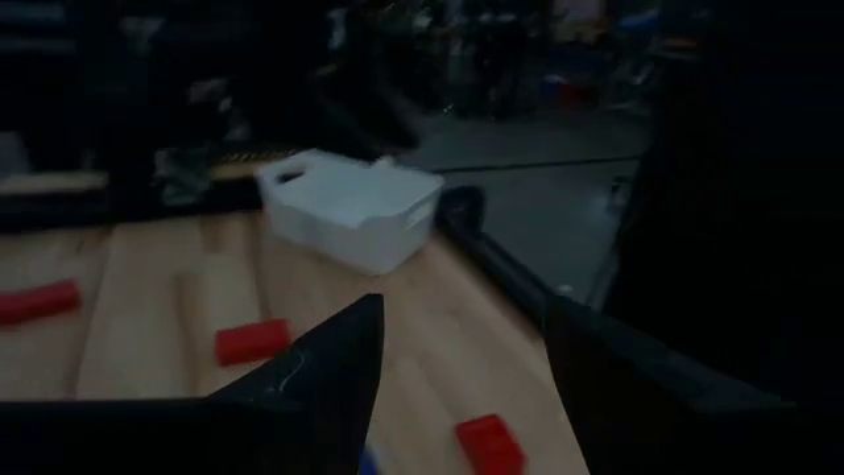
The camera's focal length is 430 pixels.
In camera terms, does the TCP go up or down to point at the red bar at (251, 342)?
Down

Compute the depth of the red bar at (251, 342) in camera coordinates.
~35.8 centimeters

What's the horizontal offset of the red bar at (251, 342) from the tool tip in this view?
Left 15.7 centimeters

